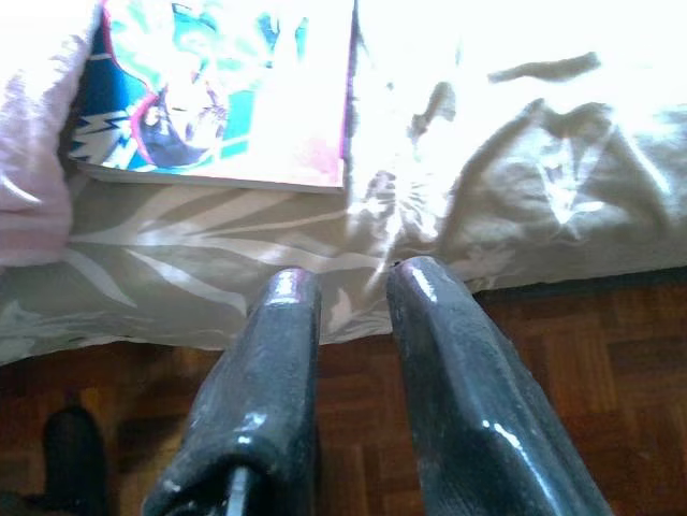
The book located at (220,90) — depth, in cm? About 24.5cm.
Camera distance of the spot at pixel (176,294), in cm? About 27.9cm.
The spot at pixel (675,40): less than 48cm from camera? Yes.
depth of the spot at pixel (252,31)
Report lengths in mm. About 250mm.
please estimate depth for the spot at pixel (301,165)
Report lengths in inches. About 9.6in.
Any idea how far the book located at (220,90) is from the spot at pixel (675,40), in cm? About 28.5cm.
